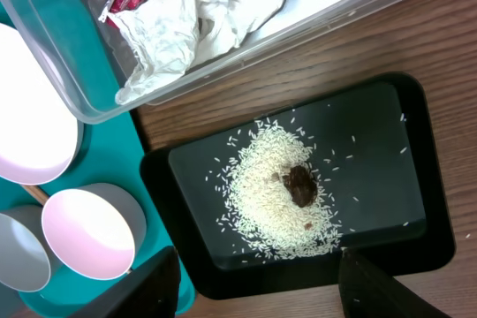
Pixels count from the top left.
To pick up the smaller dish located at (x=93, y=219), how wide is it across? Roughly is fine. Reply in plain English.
118 millimetres, roughly.
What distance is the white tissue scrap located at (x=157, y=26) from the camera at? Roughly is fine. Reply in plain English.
232 millimetres or so.
